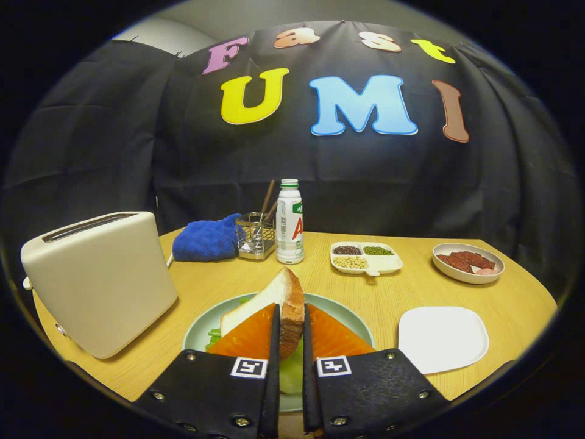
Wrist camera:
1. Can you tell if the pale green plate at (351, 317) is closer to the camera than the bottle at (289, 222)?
Yes.
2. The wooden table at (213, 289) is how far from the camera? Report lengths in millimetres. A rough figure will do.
321 millimetres.
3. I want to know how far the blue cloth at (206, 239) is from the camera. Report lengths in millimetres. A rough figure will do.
445 millimetres.
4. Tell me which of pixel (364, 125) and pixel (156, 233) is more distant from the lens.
Pixel (364, 125).
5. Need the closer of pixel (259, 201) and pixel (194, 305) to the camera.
Pixel (194, 305).
